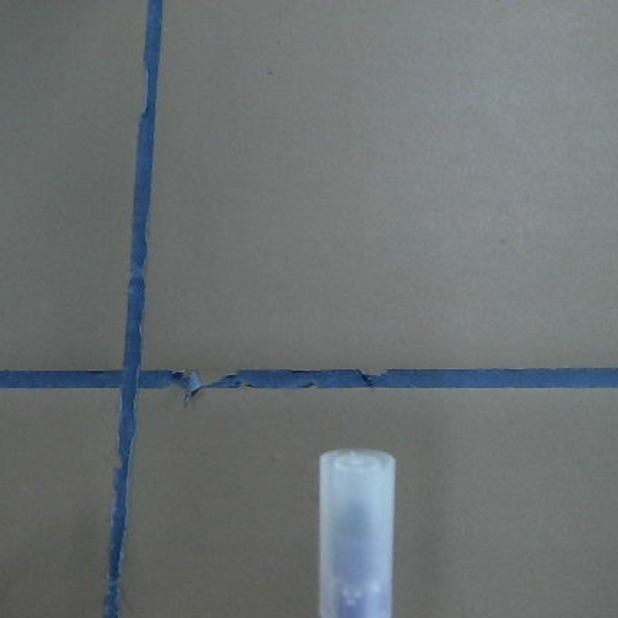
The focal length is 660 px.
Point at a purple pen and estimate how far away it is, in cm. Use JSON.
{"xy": [357, 477], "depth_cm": 13.1}
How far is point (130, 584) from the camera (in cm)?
33.7
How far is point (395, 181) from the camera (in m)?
0.37
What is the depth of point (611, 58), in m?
0.38
